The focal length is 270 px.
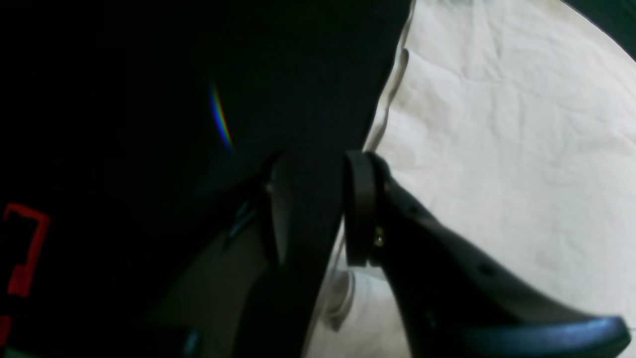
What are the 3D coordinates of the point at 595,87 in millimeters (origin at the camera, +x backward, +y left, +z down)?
(-250, -257, -89)

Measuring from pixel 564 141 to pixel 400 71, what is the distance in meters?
0.163

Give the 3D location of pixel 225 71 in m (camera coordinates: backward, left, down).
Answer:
(-0.202, 0.073, -0.083)

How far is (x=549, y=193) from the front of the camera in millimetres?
230

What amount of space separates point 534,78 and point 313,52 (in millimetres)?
201

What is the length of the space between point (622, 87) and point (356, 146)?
0.910 feet

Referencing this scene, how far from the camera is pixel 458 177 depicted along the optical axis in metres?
0.220

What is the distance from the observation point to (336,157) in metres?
0.206

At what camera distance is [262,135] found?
0.658ft

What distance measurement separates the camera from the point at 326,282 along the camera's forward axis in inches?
7.61

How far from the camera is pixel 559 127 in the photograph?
0.785 feet

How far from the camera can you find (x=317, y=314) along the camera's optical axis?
0.618 feet

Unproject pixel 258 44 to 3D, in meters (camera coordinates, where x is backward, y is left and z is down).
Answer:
(-0.208, 0.050, -0.106)

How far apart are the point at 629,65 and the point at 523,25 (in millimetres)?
124

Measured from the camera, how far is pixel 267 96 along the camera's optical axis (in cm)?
20.4

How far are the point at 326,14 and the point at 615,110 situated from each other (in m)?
0.286

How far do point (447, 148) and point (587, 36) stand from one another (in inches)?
7.64

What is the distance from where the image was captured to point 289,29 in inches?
8.35
